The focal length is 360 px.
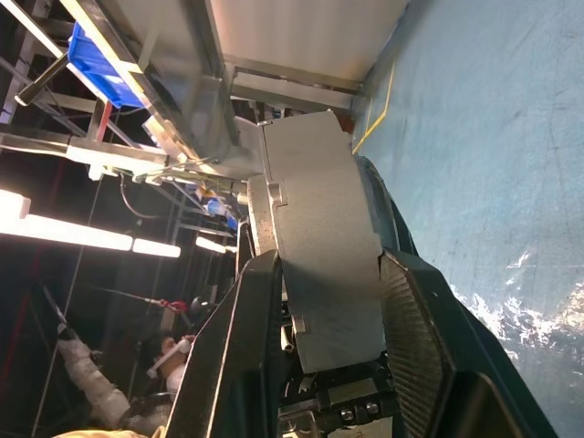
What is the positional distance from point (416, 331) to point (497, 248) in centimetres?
22.6

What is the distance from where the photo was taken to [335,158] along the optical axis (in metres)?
0.10

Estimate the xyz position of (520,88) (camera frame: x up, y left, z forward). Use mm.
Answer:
(99, -177, 270)

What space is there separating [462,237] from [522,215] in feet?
0.24

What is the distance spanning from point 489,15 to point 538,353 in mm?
316

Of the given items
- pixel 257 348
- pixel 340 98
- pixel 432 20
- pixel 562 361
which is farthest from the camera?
pixel 340 98

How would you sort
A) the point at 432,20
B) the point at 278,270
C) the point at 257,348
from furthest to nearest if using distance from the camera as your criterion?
the point at 432,20 > the point at 278,270 > the point at 257,348

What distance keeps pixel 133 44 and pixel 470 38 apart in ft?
1.33

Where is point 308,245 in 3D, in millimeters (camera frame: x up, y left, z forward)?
(-7, -6, 93)

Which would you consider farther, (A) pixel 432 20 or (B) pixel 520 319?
(A) pixel 432 20

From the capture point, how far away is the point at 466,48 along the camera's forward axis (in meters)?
0.38

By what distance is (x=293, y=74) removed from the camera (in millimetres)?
893

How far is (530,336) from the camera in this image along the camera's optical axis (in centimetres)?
20.9

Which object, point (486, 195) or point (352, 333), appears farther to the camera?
point (486, 195)

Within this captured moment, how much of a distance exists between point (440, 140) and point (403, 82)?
0.26 m

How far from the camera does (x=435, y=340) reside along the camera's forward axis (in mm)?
63

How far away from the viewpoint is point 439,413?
0.06 metres

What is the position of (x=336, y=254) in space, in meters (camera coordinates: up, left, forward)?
(-0.009, -0.013, 0.093)

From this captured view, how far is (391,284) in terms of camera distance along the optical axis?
0.09 m

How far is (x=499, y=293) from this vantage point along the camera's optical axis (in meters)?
0.24

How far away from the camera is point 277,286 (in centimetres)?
8.1

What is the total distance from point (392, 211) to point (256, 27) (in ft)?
2.64

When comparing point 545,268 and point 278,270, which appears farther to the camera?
point 545,268
